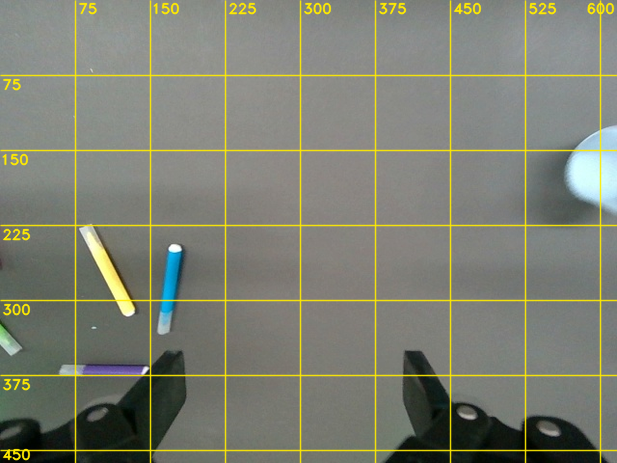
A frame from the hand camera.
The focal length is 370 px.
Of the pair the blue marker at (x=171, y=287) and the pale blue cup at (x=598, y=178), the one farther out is the blue marker.
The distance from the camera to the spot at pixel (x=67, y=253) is 48 centimeters.
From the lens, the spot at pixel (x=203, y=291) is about 49 centimeters away.
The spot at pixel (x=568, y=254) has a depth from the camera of 44 centimeters.
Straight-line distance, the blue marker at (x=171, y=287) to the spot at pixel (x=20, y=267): 21 centimeters.
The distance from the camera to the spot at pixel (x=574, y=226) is 43 centimeters.
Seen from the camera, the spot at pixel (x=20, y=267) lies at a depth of 50 centimeters.
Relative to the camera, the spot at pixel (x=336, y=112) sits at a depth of 40 centimeters.
